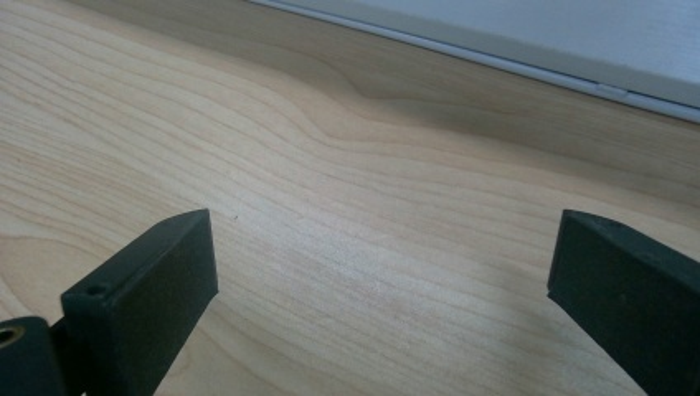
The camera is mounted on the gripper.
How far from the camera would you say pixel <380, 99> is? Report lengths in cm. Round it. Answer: 15 centimeters
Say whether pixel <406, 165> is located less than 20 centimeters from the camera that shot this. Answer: yes
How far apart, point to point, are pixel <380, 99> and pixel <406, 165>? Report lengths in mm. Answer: 35 millimeters
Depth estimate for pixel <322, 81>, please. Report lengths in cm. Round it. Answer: 16 centimeters
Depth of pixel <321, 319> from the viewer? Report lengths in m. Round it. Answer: 0.11 meters
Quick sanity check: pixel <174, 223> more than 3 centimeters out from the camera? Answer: yes
